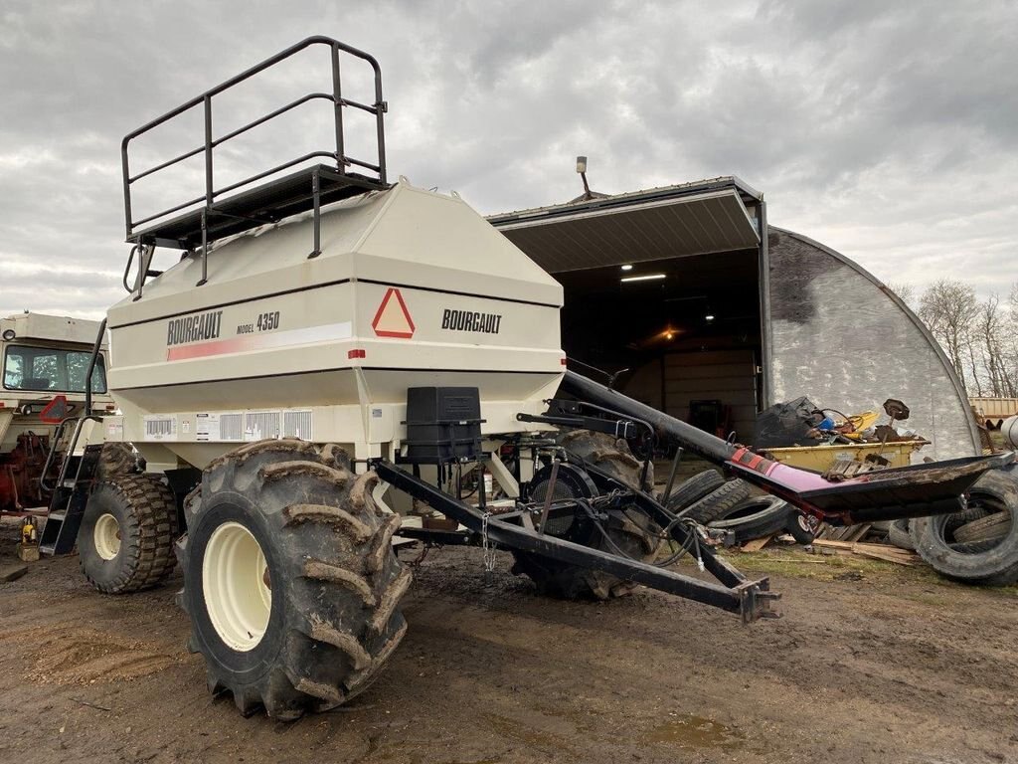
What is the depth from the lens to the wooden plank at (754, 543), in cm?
858.6
